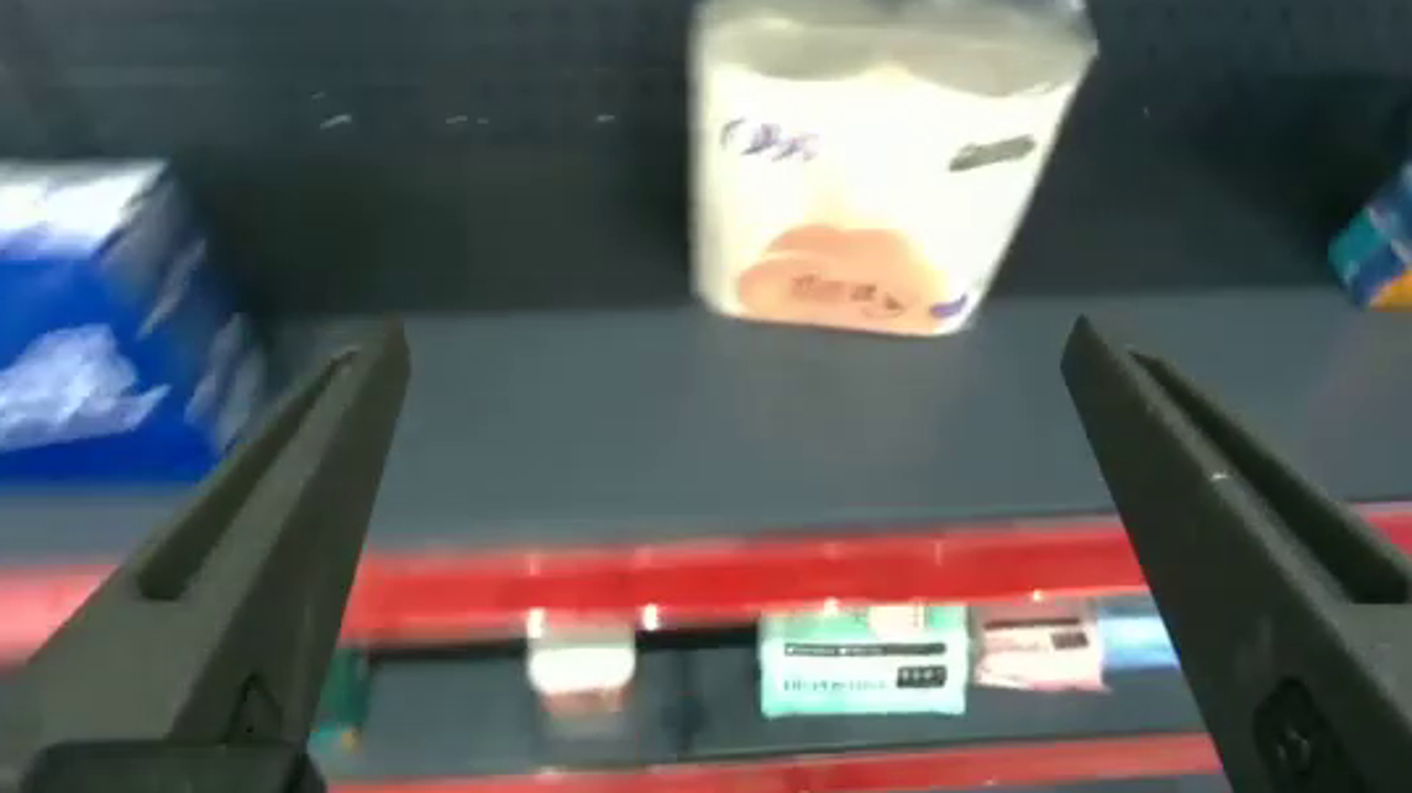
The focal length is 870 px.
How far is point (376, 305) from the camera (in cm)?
47.1
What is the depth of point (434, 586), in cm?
38.3
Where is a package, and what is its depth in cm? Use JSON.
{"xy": [51, 361], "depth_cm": 33.3}
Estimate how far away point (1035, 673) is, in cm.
74.3
